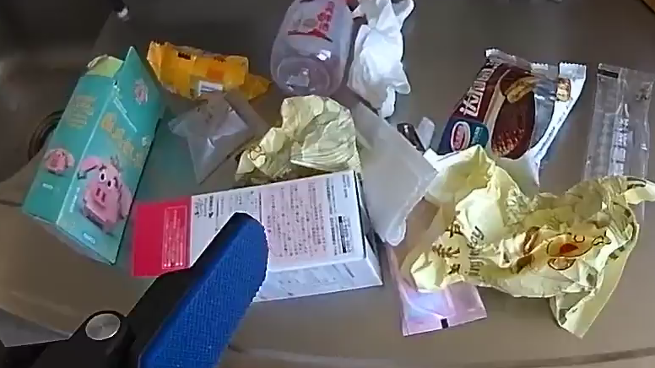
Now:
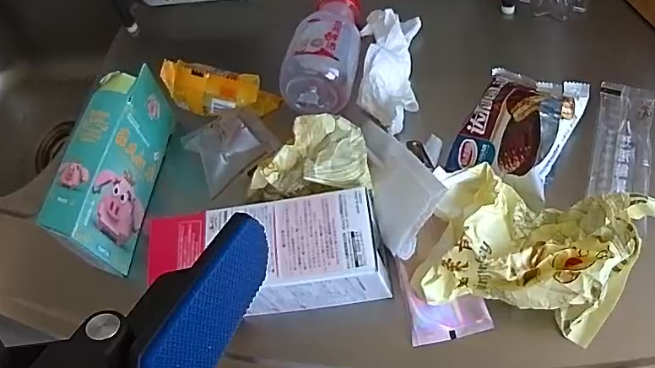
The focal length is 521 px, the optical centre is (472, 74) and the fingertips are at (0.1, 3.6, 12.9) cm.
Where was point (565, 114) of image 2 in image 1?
[560, 96]
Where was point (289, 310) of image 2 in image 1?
[277, 298]
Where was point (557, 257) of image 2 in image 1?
[551, 243]
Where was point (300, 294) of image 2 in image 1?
[286, 281]
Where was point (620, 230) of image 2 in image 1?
[617, 215]
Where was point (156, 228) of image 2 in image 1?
[142, 214]
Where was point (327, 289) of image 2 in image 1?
[315, 277]
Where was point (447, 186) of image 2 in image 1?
[438, 170]
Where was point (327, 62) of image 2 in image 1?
[319, 43]
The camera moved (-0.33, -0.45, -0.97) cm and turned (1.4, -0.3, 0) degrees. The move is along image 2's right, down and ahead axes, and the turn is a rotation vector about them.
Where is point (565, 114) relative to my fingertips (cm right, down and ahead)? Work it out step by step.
Match in image 1: (560, 96)
Lens distortion: small
Without the rotation = (560, 96) rotated by (-1.4, 0.3, 0) degrees = (563, 109)
Disparity in y = 109 - 114 = -5 px, too small to triangulate
Depth: about 37.3 cm
Right of the camera = (x - centre x) * depth / focal length = (565 - 472) * 37.3 / 521 = 6.7 cm
Down from the camera = (y - centre y) * depth / focal length = (114 - 74) * 37.3 / 521 = 2.9 cm
From the fingertips = (right, down, depth) - fingertips = (6.7, 2.9, 37.3) - (0.1, 3.6, 12.9) = (6.6, -0.7, 24.4) cm
Between the fingers? no
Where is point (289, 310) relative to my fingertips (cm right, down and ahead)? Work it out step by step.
Match in image 1: (277, 298)
Lens distortion: too large to triangulate
Depth: about 30.4 cm
Right of the camera: about -12.1 cm
Down from the camera: about 15.6 cm
From the fingertips = (right, down, depth) - fingertips = (-12.1, 15.6, 30.4) - (0.1, 3.6, 12.9) = (-12.2, 12.0, 17.5) cm
Between the fingers? no
